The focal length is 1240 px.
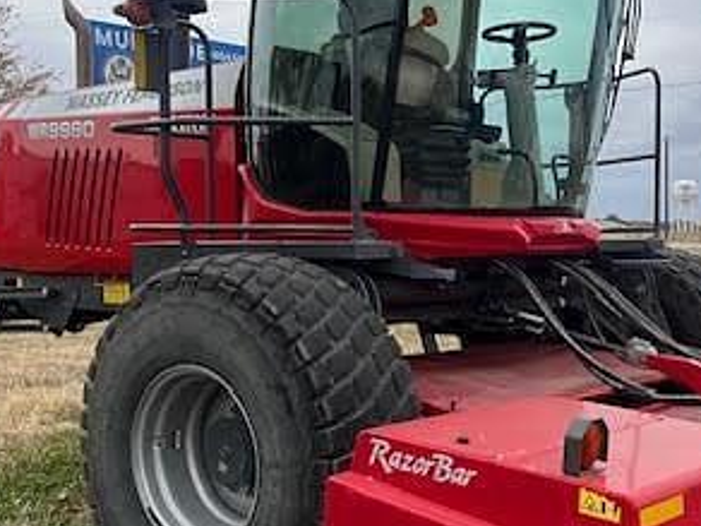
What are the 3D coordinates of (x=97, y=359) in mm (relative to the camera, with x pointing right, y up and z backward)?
(-743, -285, -3734)

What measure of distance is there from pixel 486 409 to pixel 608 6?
1.91 meters

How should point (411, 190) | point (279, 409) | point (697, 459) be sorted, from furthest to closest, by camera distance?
point (411, 190) → point (279, 409) → point (697, 459)

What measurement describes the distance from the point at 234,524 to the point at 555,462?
4.68 ft

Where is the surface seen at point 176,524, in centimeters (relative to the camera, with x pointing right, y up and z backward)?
(-49, -75, -356)

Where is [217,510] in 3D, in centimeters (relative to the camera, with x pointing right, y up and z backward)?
(-38, -71, -360)

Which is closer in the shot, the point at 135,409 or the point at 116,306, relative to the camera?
the point at 135,409

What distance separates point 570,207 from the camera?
14.4 ft

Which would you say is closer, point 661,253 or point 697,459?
point 697,459

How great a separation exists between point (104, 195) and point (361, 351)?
1965mm

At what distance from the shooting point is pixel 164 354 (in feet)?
11.4

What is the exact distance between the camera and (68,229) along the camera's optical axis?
4968 mm

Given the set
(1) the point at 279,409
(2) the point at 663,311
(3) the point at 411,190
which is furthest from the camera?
(2) the point at 663,311

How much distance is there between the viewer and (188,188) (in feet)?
14.5

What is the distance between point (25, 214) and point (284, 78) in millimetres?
1673

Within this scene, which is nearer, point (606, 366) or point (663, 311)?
point (606, 366)

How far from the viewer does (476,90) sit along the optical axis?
398 cm

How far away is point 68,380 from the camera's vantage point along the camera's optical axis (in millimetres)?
8489

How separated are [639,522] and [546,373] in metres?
1.86

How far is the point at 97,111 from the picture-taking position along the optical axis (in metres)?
4.90

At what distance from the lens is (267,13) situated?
159 inches

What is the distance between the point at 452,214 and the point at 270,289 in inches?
36.0

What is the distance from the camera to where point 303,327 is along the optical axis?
124 inches
